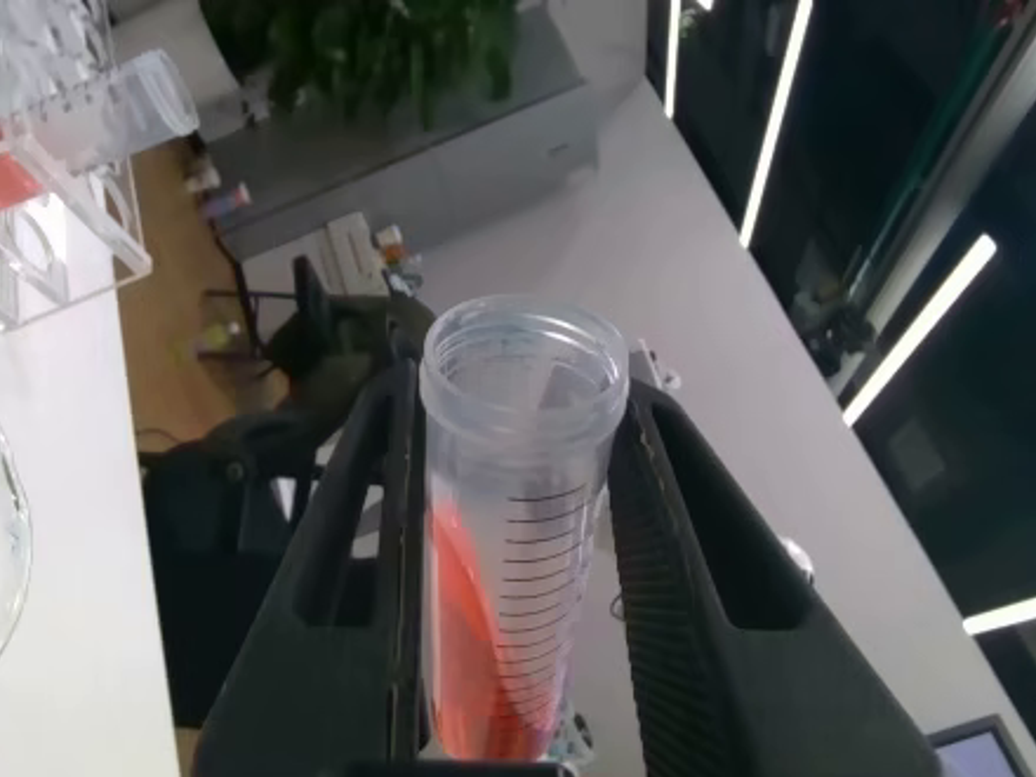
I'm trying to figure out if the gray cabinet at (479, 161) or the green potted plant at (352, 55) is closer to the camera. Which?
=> the green potted plant
